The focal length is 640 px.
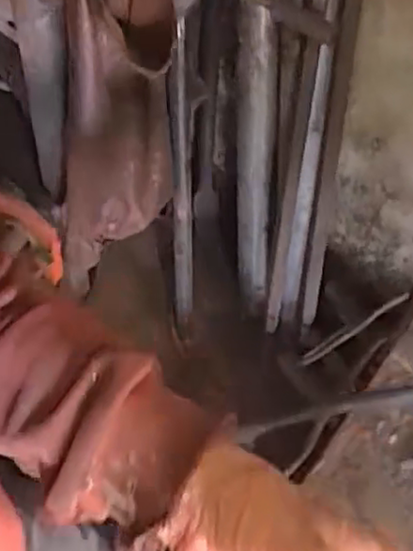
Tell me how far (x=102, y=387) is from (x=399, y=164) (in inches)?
37.01

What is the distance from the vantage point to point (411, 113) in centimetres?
107.4

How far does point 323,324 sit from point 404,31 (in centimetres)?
68.3

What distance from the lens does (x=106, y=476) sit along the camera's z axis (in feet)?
1.128

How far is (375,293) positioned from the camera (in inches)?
55.36

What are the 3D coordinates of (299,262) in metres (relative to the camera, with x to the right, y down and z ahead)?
(0.182, -0.034, 1.322)

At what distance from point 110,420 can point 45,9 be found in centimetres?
64.6

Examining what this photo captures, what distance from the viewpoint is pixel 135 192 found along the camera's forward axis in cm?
104.1

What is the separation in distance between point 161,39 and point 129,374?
1.890 ft

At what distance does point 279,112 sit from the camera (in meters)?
1.119

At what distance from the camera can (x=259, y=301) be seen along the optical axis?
1516 millimetres

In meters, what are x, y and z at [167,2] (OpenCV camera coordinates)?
(-0.047, -0.339, 0.748)

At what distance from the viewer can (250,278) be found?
1404 millimetres

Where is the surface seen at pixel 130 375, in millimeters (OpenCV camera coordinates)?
(-40, 50, 340)

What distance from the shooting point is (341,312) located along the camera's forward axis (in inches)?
57.19

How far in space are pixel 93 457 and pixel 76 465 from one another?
0.034 ft

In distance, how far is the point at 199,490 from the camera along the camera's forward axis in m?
0.321

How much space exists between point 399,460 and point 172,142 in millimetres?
631
